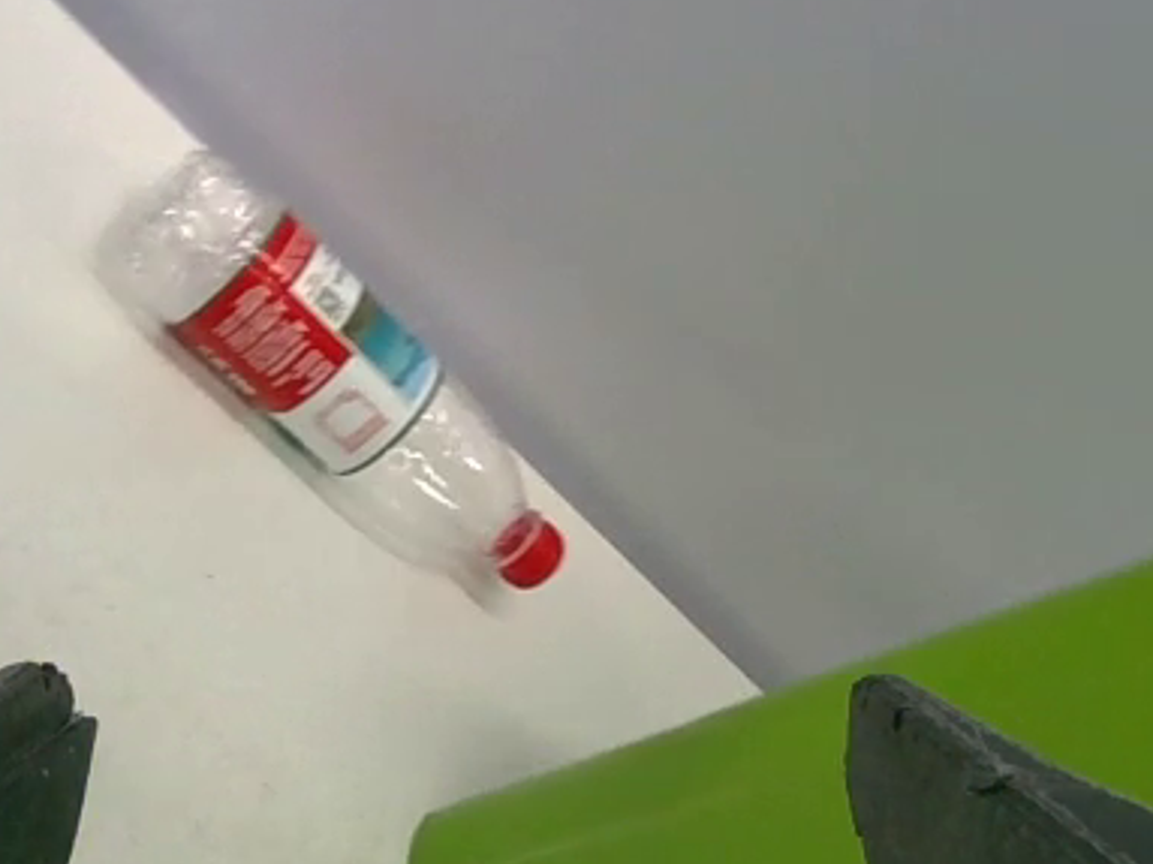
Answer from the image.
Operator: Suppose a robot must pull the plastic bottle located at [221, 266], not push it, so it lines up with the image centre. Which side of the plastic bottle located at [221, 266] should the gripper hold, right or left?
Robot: right
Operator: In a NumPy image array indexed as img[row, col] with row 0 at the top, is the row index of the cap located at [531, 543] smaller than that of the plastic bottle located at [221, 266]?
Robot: no
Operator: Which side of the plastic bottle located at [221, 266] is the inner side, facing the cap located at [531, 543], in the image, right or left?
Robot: right
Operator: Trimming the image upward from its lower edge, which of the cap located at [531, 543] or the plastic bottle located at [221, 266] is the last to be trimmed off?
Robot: the plastic bottle
